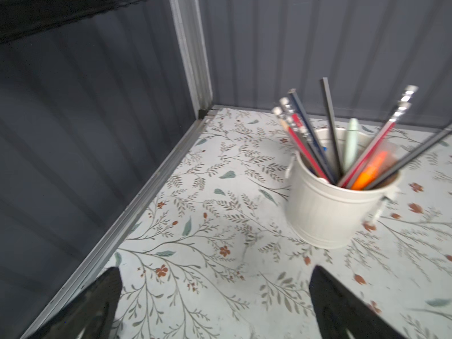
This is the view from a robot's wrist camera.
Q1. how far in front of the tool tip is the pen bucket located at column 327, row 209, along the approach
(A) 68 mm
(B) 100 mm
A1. (B) 100 mm

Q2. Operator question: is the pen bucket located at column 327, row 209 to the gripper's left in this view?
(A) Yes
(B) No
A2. (B) No

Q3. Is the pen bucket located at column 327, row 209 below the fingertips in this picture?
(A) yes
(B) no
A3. (B) no

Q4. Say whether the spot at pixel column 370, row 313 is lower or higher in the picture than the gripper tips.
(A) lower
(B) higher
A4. (A) lower

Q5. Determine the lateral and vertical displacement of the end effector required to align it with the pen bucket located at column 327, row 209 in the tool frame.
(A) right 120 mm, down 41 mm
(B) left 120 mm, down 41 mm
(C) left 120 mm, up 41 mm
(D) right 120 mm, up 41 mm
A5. (A) right 120 mm, down 41 mm

